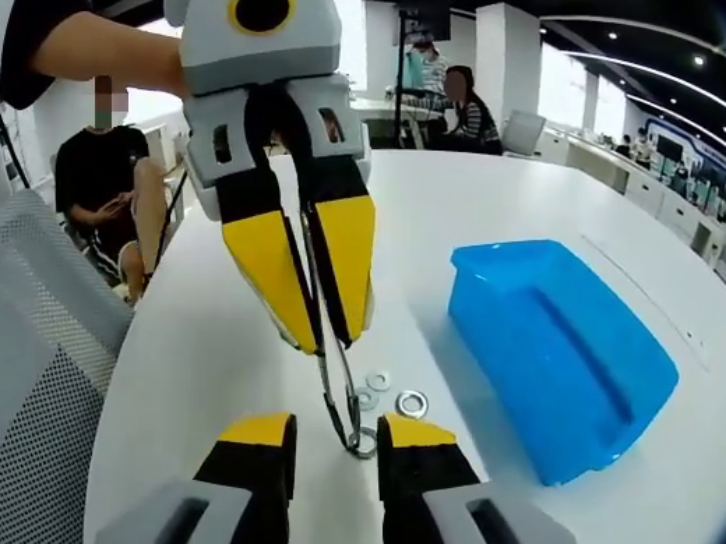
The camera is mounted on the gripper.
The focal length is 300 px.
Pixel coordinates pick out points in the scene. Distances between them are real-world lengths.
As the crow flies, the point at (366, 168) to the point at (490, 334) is 0.122 m.
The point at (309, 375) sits 0.170 m from the camera.
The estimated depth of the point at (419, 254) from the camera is 0.287 m.
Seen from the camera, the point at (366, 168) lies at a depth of 0.113 m.
